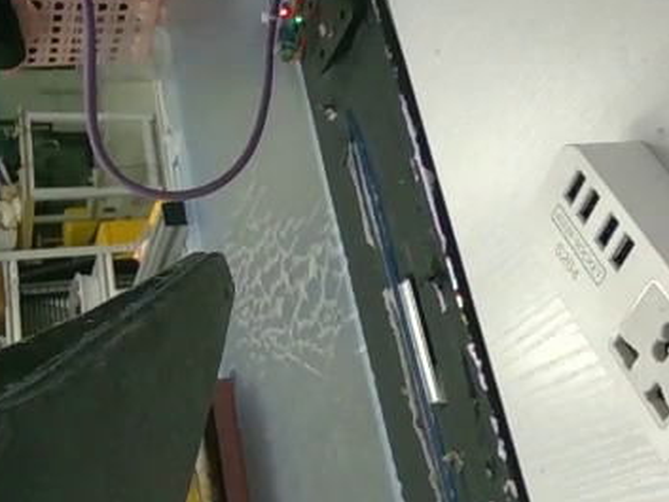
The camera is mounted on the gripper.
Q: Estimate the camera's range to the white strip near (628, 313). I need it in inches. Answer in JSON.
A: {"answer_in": 9.9}
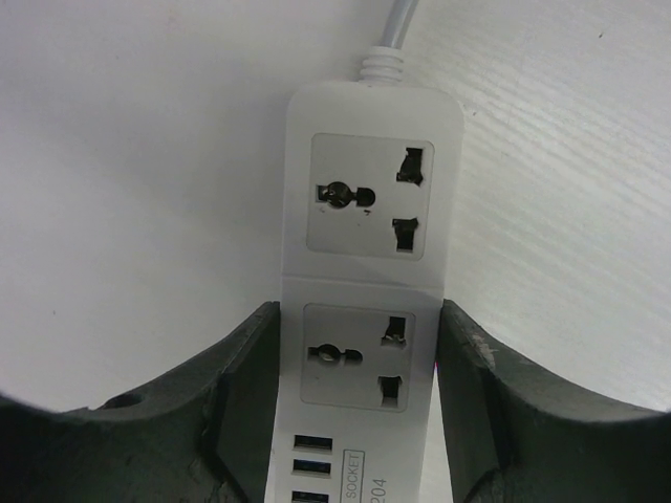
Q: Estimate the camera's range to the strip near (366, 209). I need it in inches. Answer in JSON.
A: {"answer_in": 5.0}
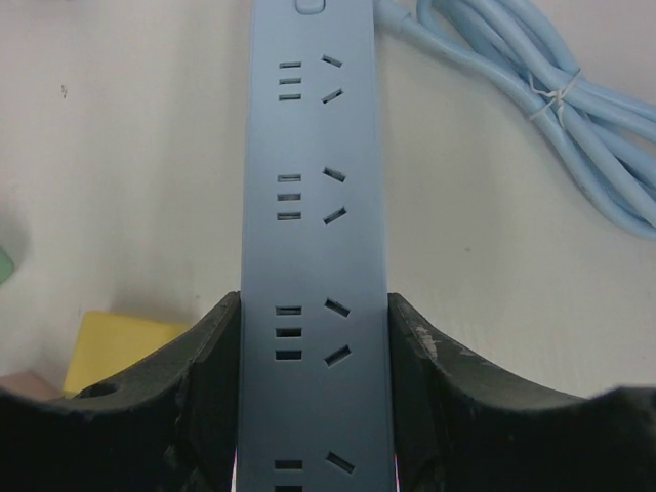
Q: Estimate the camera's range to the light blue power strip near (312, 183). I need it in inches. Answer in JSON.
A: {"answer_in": 5.3}
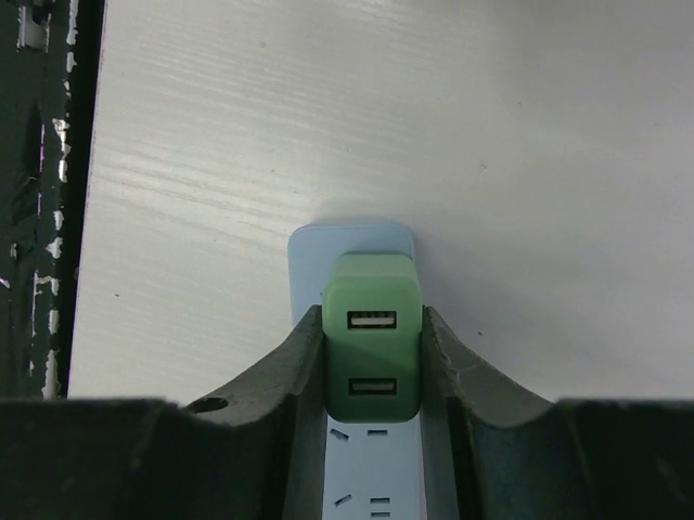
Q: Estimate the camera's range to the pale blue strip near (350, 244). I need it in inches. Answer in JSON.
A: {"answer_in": 6.4}
